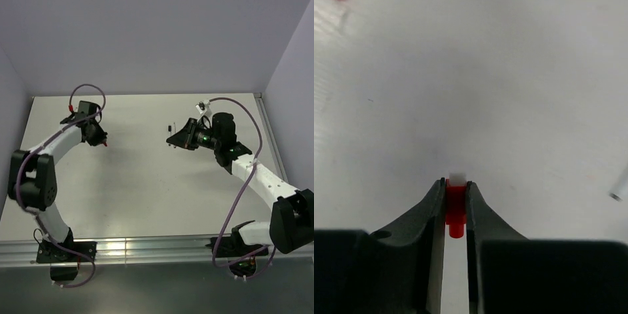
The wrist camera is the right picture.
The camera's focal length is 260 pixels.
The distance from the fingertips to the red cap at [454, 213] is 0.6 inches.
